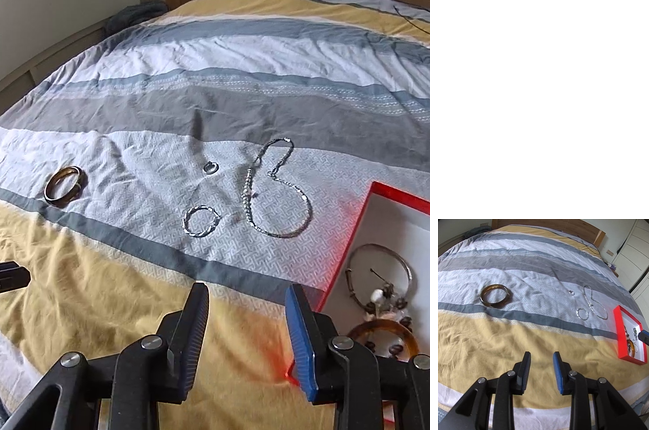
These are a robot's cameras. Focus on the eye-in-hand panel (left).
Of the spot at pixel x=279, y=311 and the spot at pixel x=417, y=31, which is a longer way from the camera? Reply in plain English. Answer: Ranking the spot at pixel x=279, y=311 and the spot at pixel x=417, y=31 by depth, the farther comes out as the spot at pixel x=417, y=31.
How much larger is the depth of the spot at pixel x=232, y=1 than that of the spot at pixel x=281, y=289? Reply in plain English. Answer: The spot at pixel x=232, y=1 sits deeper in the scene than the spot at pixel x=281, y=289, by 83.3 cm.
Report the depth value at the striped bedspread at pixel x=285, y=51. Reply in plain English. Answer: The distance between the lens and the striped bedspread at pixel x=285, y=51 is 60.4 cm.
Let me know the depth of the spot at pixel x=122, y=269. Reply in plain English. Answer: In camera coordinates, the spot at pixel x=122, y=269 has a depth of 27.1 cm.
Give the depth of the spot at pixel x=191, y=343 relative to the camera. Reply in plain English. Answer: Seen from the camera, the spot at pixel x=191, y=343 lies at a depth of 8.4 cm.
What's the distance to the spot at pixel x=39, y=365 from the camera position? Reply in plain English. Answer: The spot at pixel x=39, y=365 has a depth from the camera of 21.0 cm.
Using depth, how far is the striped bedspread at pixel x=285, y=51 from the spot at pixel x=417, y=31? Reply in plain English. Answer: Between the striped bedspread at pixel x=285, y=51 and the spot at pixel x=417, y=31, the distance is 80.2 cm.
